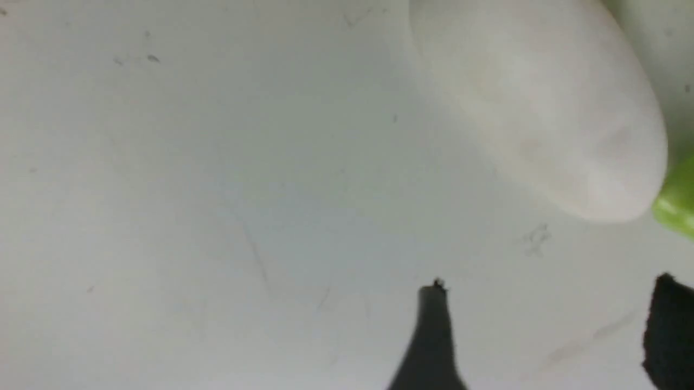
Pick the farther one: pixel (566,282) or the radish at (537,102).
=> pixel (566,282)
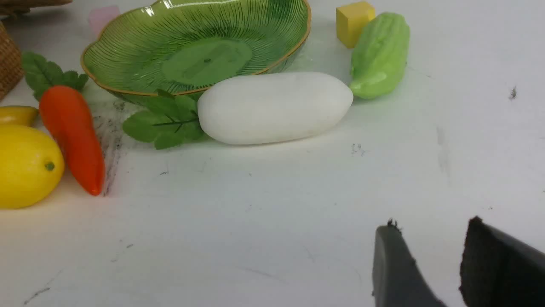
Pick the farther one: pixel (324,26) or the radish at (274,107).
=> pixel (324,26)
